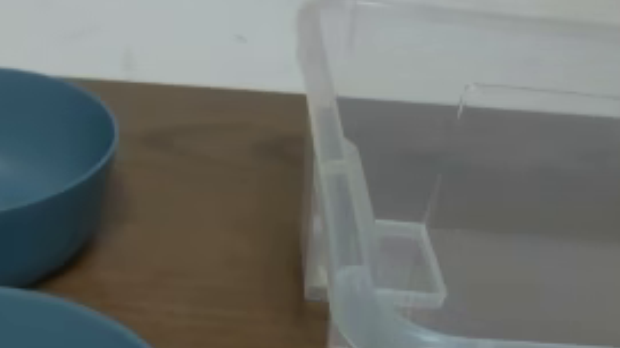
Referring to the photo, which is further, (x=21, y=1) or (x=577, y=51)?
(x=21, y=1)

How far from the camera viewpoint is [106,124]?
1.278 feet

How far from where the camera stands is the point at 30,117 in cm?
42.9

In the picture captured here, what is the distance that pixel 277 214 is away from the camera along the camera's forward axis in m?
0.454

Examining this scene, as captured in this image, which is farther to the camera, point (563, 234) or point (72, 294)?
point (563, 234)

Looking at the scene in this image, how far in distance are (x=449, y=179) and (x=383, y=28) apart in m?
0.101

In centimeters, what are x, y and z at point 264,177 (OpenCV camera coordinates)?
(-3.1, 0.3, 49.1)

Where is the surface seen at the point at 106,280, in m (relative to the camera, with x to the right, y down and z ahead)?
(-0.105, 0.055, 0.373)

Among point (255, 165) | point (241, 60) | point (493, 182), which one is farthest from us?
point (241, 60)

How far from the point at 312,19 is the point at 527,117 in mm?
141

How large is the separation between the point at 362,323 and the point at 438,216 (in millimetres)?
279

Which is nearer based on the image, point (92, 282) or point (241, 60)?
point (92, 282)

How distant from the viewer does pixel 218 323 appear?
35.8cm

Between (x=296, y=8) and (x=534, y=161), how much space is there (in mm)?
235

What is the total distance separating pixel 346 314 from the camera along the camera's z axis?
0.175 metres

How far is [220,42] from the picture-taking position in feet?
1.932

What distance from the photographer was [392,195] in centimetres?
43.8

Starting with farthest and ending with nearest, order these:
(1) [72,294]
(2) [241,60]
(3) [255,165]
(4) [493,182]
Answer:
(2) [241,60] → (3) [255,165] → (4) [493,182] → (1) [72,294]

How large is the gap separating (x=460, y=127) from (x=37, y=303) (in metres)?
0.248

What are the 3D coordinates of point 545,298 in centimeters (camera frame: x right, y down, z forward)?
(12.6, 6.8, 40.8)

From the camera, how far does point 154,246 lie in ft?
1.329

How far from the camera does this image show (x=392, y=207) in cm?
43.8

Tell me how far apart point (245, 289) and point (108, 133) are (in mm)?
109
